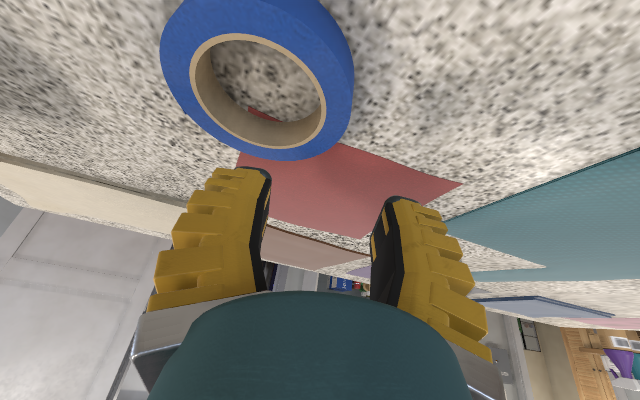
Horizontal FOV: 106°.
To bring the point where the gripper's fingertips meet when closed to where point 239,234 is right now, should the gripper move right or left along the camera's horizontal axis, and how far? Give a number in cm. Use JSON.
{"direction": "left", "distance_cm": 2.7}

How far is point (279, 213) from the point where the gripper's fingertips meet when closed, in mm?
252

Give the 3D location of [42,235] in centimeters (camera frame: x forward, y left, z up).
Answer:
(173.5, 196.9, -25.2)

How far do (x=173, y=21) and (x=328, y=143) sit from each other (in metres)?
0.105

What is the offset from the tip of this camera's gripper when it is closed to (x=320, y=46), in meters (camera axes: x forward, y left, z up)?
(-0.003, 0.001, 0.082)

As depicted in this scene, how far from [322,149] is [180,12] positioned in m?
0.106

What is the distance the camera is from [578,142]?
17.5 cm

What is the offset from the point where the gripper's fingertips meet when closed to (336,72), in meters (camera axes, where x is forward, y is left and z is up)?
(0.008, -0.007, 0.075)

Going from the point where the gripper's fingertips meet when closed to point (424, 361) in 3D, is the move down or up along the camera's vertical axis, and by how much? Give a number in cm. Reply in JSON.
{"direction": "down", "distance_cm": 1.7}

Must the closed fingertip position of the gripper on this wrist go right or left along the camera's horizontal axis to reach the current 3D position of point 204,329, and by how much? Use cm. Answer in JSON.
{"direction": "left", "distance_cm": 2.3}

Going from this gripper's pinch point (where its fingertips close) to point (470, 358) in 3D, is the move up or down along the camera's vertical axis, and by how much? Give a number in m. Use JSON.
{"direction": "down", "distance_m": 0.027}

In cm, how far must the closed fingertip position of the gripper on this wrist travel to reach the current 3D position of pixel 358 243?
33.3

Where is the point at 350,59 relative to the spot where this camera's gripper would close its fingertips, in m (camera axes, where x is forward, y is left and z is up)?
(0.021, -0.016, 0.089)

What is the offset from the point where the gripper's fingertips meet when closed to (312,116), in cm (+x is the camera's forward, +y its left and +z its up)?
(6.3, 0.7, 7.1)

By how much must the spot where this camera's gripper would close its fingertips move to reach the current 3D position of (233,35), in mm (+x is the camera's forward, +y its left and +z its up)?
(-2, 43, 88)

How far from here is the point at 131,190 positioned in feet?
1.146

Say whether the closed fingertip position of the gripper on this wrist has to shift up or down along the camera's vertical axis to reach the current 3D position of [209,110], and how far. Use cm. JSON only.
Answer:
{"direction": "up", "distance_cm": 6.9}

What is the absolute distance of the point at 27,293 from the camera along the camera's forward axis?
1609 mm

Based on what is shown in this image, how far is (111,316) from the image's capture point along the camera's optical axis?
69.49 inches

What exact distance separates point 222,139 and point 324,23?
109mm
